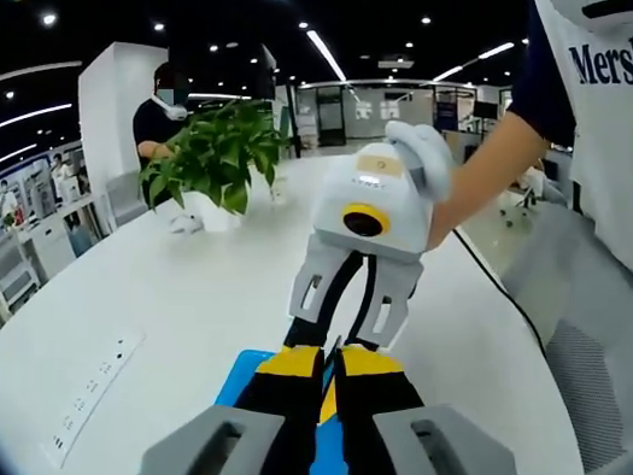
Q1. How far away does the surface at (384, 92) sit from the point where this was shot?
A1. approx. 5055 mm

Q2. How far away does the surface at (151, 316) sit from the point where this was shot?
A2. approx. 363 mm

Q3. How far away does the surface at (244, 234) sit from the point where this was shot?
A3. approx. 639 mm

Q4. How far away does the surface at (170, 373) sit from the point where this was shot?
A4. approx. 260 mm

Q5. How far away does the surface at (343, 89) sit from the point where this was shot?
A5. approx. 5208 mm

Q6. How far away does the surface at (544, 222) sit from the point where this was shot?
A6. approx. 286 mm

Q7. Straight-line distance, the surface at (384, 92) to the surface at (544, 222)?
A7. approx. 5941 mm

